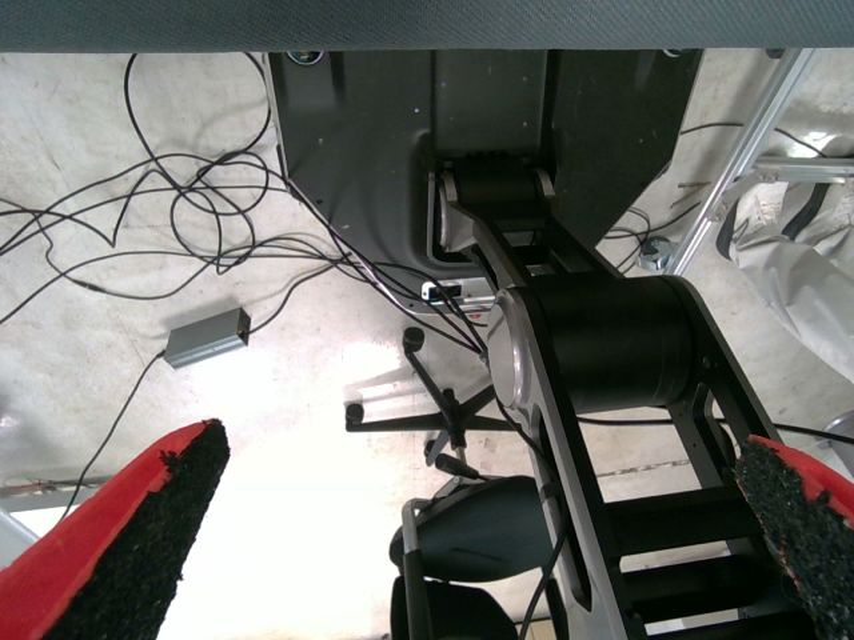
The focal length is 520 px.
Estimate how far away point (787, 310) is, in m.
1.137
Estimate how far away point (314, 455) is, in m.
1.823
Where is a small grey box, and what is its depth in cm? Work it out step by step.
Pixel: (206, 339)
Endpoints: (165, 352), (250, 324)
Size in the image = sqrt((250 - 165)**2 + (352 - 324)**2) = 89 px
Physical size ~ 22.4 cm
Distance from the camera = focal length * physical size / size in the image = 520 * 22.4 / 89 = 130.9 cm
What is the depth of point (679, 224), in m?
1.350
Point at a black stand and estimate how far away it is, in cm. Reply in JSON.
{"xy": [455, 416], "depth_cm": 159.1}
